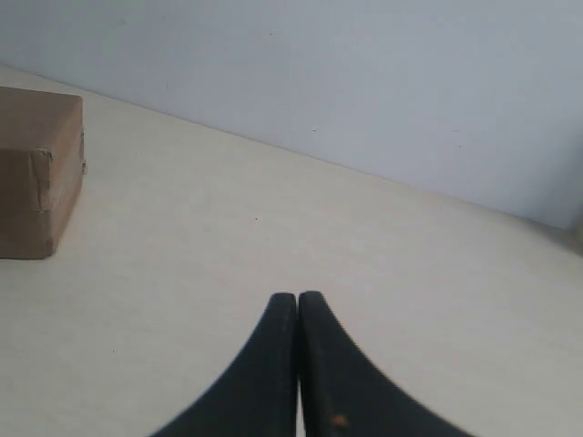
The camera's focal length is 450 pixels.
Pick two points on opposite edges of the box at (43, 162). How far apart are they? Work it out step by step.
Real size ≈ 15.3 cm
Edge pixels: (43, 91), (43, 258)
Size in pixels = 258 - 91 = 167 px
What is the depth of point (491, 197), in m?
0.651
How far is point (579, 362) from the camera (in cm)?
42.5
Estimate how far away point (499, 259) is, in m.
0.552
